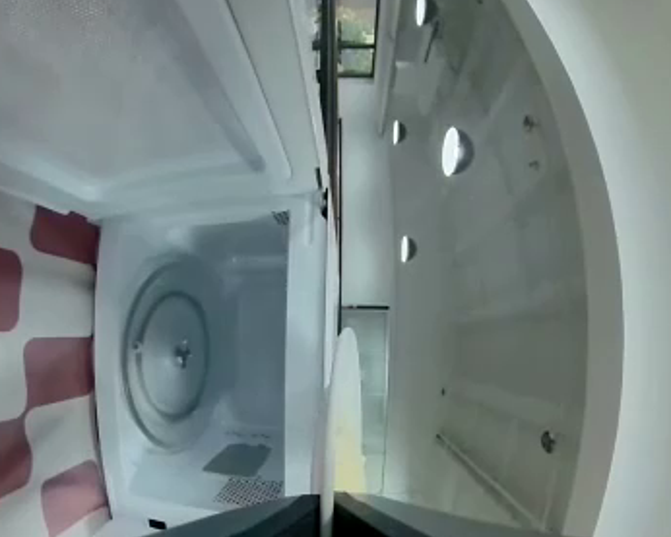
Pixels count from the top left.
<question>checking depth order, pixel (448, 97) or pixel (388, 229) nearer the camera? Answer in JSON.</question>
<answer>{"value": "pixel (448, 97)"}</answer>
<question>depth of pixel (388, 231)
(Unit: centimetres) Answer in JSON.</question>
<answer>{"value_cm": 560}</answer>
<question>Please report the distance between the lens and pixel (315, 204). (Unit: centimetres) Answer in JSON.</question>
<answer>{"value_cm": 25}</answer>
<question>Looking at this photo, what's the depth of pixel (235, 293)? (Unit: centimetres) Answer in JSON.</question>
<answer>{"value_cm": 50}</answer>
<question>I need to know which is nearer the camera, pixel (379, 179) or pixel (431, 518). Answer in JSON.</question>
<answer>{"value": "pixel (431, 518)"}</answer>
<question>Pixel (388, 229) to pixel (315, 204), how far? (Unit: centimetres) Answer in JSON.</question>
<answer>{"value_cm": 550}</answer>
